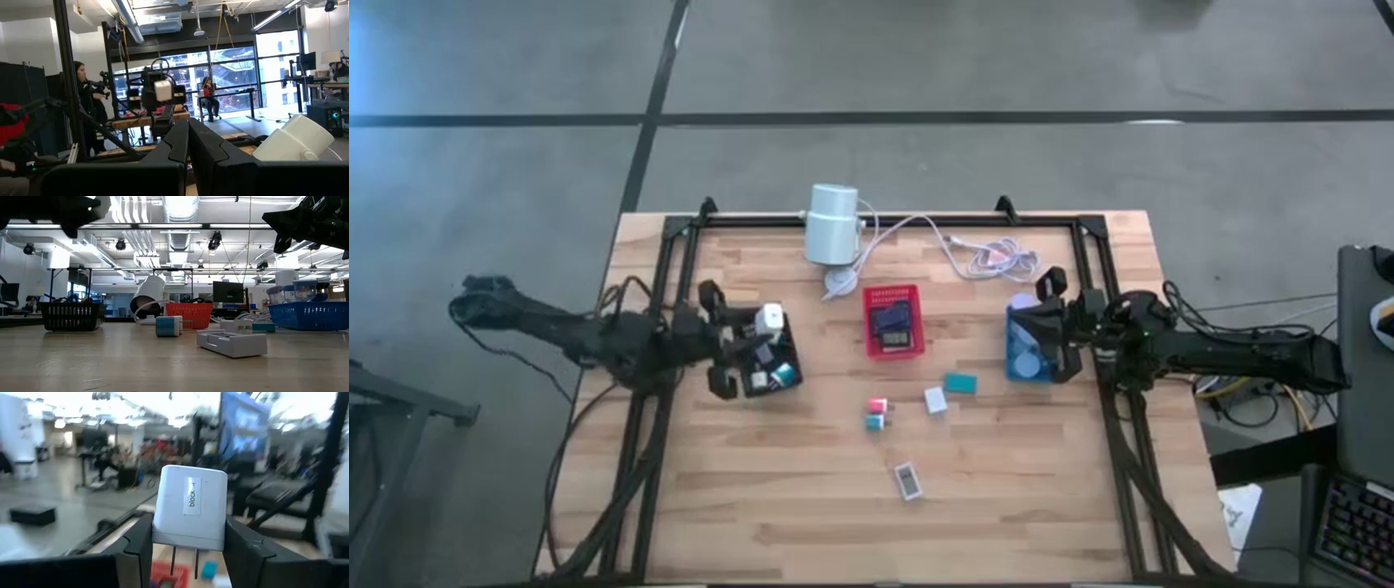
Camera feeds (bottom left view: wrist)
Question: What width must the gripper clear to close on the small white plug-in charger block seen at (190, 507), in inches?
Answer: 1.4in

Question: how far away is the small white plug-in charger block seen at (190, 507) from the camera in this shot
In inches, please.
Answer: 3.6in

